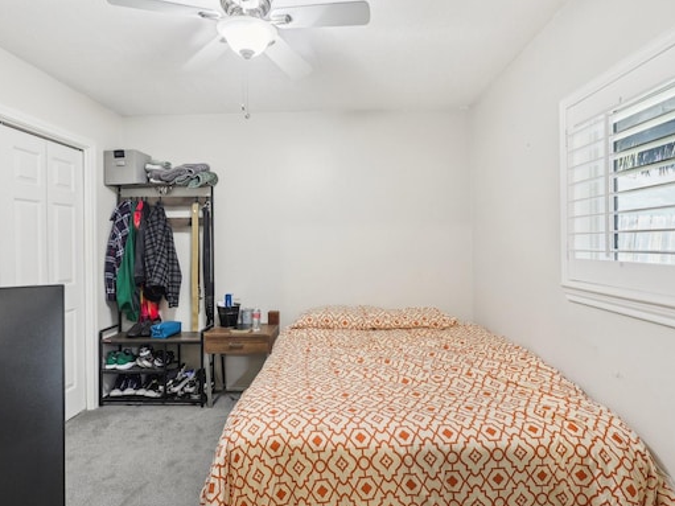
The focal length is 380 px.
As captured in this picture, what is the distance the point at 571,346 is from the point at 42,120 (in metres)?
3.39

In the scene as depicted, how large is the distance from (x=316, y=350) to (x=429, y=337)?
0.80 m

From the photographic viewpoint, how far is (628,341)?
157 centimetres

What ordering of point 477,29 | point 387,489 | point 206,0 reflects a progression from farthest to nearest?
point 477,29 → point 206,0 → point 387,489

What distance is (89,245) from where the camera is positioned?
2.93 metres

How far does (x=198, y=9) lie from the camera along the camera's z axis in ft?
5.04

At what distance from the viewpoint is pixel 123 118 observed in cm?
337

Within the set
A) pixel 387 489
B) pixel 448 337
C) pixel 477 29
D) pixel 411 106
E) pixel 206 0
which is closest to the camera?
pixel 387 489

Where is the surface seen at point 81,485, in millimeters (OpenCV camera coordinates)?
(-1365, 1234, 2008)

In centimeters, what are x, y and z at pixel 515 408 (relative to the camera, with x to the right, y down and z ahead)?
(69, 61, 154)

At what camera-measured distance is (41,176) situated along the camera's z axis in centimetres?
251

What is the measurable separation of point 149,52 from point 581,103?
2327mm

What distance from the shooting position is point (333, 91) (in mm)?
2898

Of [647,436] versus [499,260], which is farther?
[499,260]

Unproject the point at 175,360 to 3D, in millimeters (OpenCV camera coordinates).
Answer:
(-1404, 919, 3271)

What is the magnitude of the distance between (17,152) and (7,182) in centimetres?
23

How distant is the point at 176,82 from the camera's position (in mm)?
2660

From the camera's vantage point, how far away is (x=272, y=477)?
1363 mm

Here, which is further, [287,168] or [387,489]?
[287,168]

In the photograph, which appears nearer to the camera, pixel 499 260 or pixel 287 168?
pixel 499 260

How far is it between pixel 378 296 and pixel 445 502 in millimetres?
2075

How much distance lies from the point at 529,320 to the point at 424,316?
79cm

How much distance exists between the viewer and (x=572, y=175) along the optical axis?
1894mm
